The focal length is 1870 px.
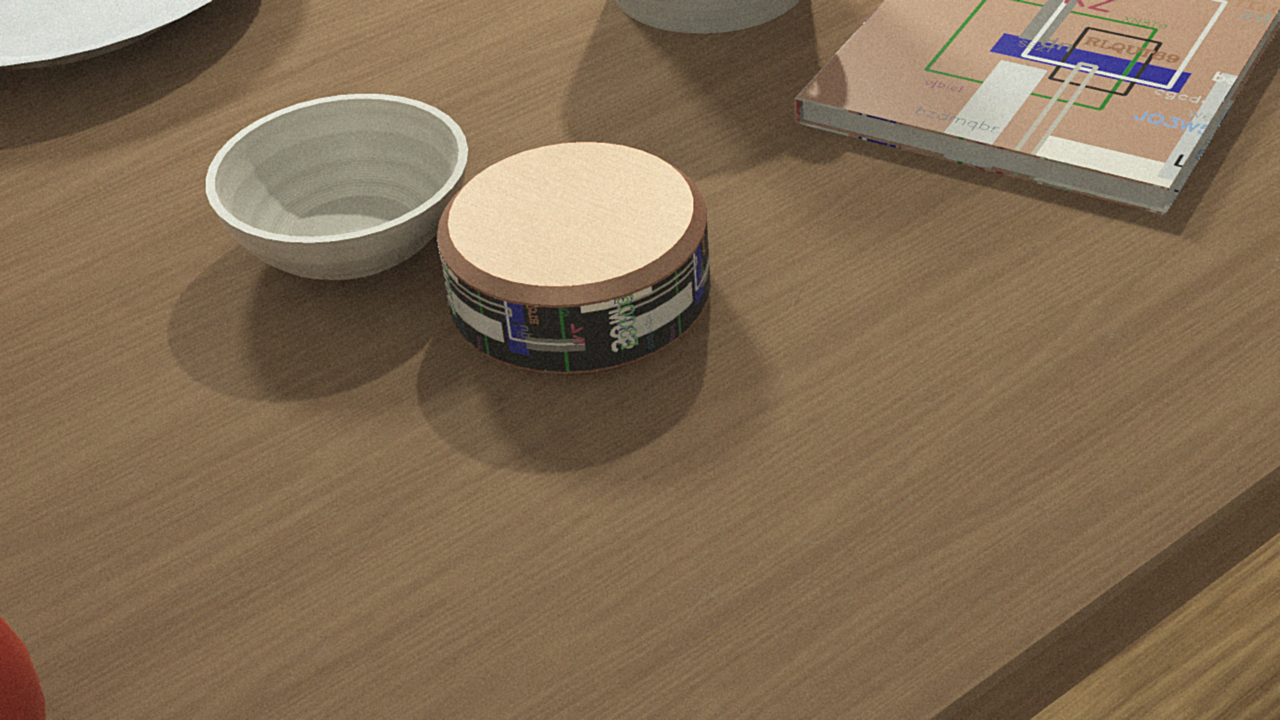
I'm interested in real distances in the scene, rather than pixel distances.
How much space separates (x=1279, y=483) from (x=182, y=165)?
0.397m

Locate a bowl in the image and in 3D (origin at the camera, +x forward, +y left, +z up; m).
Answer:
(339, 183), at (0.656, 0.105, 0.062)

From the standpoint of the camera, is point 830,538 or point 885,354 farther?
point 885,354

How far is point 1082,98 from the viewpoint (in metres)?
0.658

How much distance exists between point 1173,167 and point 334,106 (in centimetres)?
28.6

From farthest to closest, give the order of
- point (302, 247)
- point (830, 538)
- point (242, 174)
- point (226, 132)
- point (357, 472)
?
point (226, 132) → point (242, 174) → point (302, 247) → point (357, 472) → point (830, 538)

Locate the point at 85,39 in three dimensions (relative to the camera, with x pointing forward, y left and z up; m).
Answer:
(0.755, 0.224, 0.129)

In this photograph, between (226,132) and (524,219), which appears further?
(226,132)

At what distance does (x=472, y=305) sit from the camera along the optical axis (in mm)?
572

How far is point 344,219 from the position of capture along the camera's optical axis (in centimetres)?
64.5

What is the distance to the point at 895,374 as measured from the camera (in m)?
0.569

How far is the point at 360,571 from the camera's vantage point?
521 mm

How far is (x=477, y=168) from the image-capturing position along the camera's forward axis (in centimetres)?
67.1

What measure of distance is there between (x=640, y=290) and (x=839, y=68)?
16.8 centimetres

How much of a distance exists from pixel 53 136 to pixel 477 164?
0.550 feet

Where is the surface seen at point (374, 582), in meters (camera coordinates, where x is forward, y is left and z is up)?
(0.517, 0.073, -0.061)

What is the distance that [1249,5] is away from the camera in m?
0.698

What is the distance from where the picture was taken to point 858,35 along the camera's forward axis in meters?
0.701
